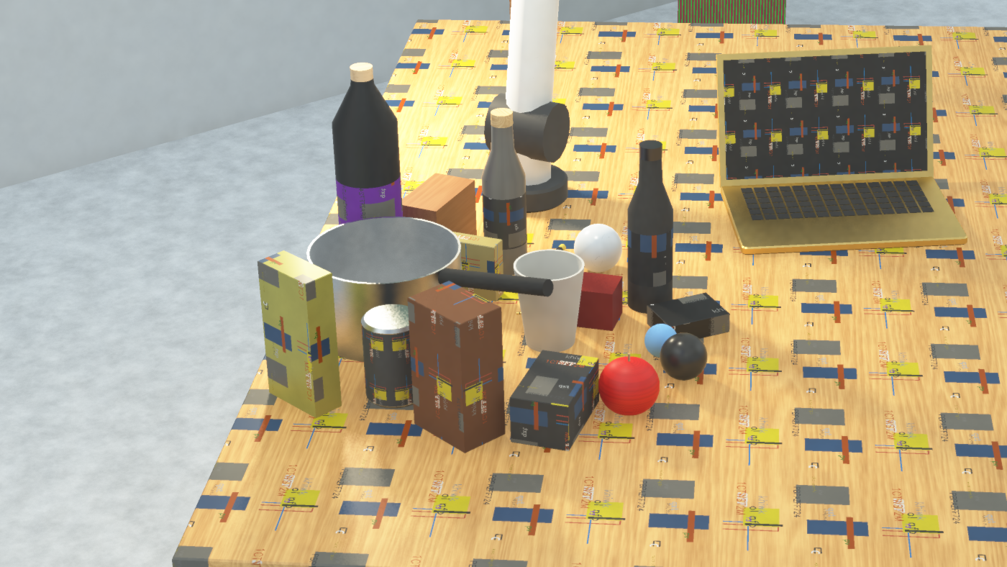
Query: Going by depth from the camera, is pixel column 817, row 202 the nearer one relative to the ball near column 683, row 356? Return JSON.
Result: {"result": false}
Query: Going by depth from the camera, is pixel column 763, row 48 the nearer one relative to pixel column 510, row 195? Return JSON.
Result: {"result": false}
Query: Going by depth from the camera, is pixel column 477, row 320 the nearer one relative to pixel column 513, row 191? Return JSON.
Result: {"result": true}
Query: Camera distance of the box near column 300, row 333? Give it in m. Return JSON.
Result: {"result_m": 2.46}
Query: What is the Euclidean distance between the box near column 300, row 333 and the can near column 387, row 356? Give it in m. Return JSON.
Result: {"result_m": 0.11}
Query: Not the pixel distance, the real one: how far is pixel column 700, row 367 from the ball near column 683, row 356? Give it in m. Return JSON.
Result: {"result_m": 0.03}
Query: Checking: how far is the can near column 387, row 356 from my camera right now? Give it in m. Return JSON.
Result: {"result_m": 2.48}
